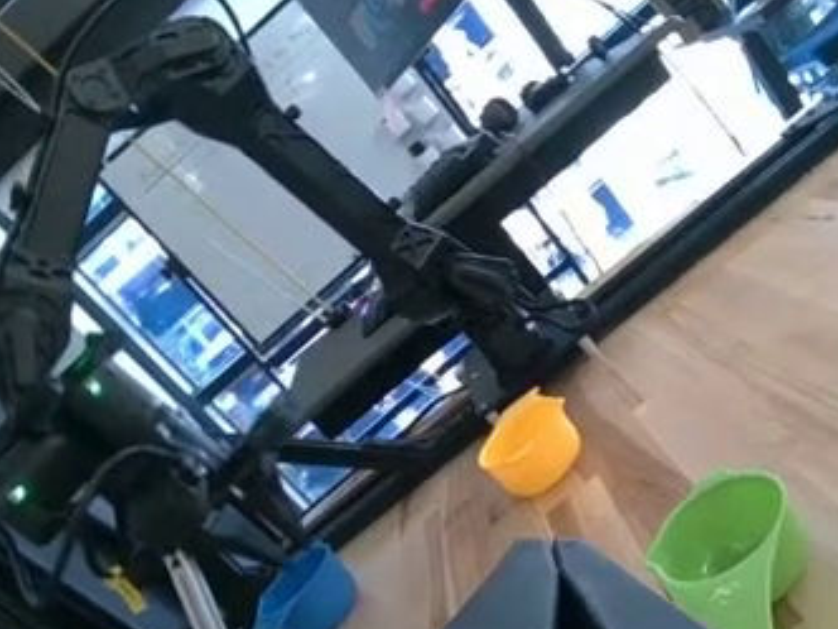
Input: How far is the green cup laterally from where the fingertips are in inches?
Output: right: 4.0 inches
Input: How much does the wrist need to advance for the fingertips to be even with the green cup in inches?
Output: roughly 9.7 inches
